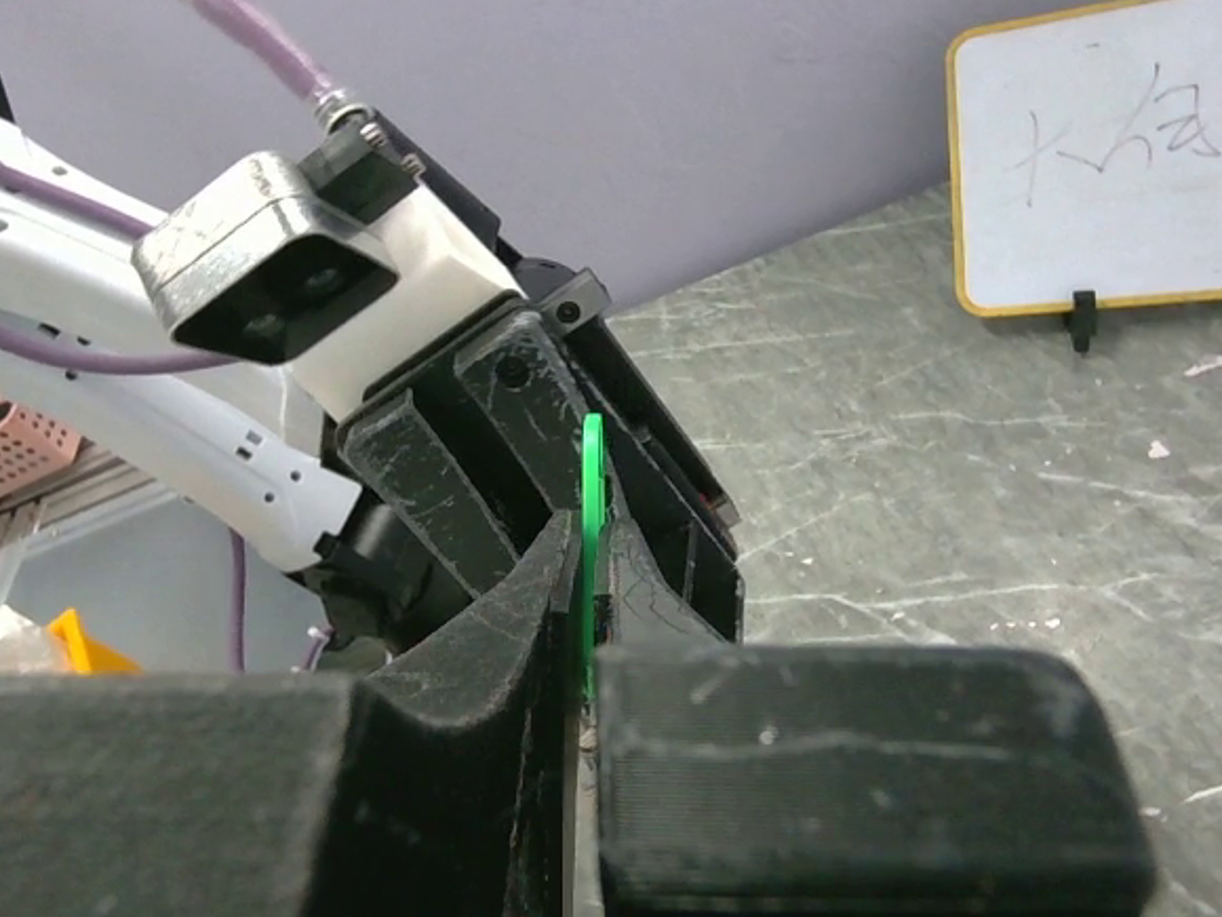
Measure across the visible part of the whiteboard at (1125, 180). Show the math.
True span ≈ 21.0 cm
Edge pixels: (1115, 3), (1133, 304)
Apparent span = √((1133 - 1115)² + (304 - 3)²) = 302 px
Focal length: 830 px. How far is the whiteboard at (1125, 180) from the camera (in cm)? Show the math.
Depth = focal length · true span / apparent span = 830 · 21.0 / 302 = 57.7 cm
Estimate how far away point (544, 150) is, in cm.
66.0
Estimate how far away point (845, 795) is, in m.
0.035
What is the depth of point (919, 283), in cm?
65.6
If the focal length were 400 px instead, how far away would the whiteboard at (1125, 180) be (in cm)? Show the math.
Depth = focal length · true span / apparent span = 400 · 21.0 / 302 = 27.8 cm
